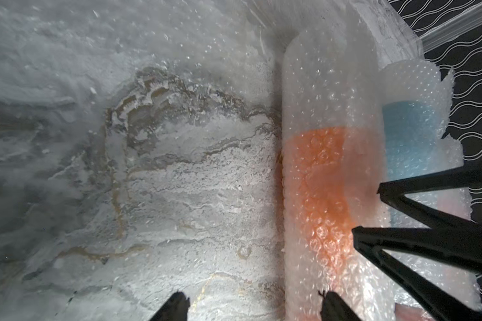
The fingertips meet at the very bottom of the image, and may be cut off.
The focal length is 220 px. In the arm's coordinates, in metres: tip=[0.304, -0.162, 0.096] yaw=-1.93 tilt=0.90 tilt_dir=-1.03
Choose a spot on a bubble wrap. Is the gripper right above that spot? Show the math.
Bubble wrap: pixel (333, 139)
Where the gripper would land: (187, 277)
Error right in the picture ≈ 0.093 m
Error up in the picture ≈ 0.101 m
Picture right, in the arm's axes = (cos(yaw), sin(yaw)) = (cos(-1.93), sin(-1.93)) = (-0.352, -0.936)
Picture up, in the arm's axes = (-sin(yaw), cos(yaw)) = (0.936, -0.352)
Move = error right × picture right + error up × picture up = 0.093 × (-0.352, -0.936) + 0.101 × (0.936, -0.352) = (0.062, -0.123) m
Target = tip + move = (0.304, -0.162) + (0.062, -0.123) = (0.366, -0.285) m
Distance to move = √(0.062² + (-0.123)²) = 0.138 m
Lined up (within 0.02 m)? 0.138 ≥ 0.02, so no
